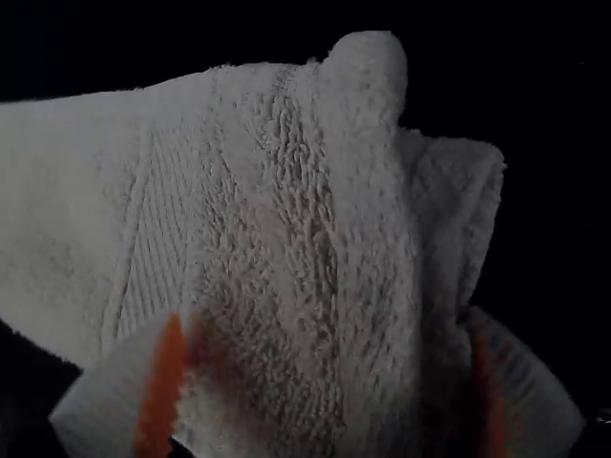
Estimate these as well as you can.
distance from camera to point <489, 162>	11 centimeters.
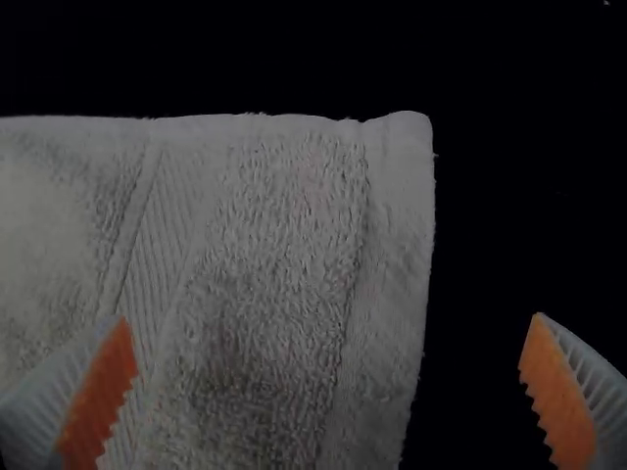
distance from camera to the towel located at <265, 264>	14 centimeters.
